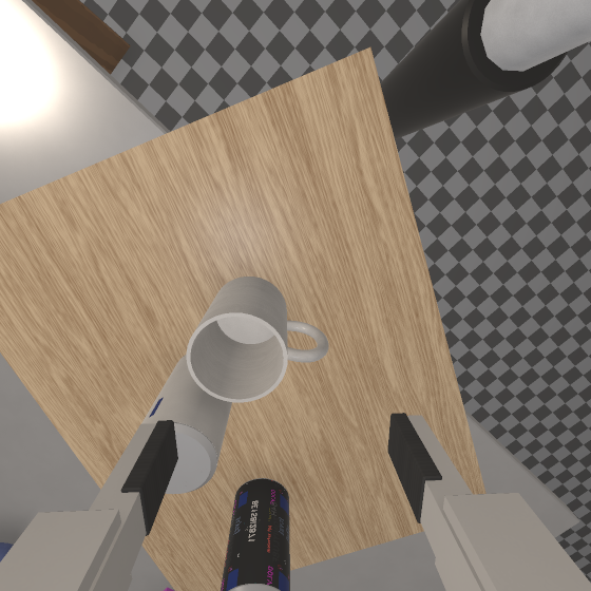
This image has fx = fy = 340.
Relative to the camera, the can @ x=191, y=427 sits at a depth of 24.7 centimetres.
From where the picture was taken, the mug @ x=246, y=344 is about 35.2 centimetres away.
Of the spot at pixel x=470, y=481 and the spot at pixel x=255, y=339, nearest the camera position is the spot at pixel x=255, y=339.
Between the spot at pixel x=318, y=317 and the spot at pixel x=323, y=452, the one more in the foreground is the spot at pixel x=318, y=317.
The range from the camera to the spot at pixel x=5, y=349 is 35.2 centimetres.
In camera coordinates, the spot at pixel x=199, y=230 has a depth of 32.0 centimetres.
Along the camera's viewing axis, the spot at pixel x=203, y=308 is 34.4 centimetres out.
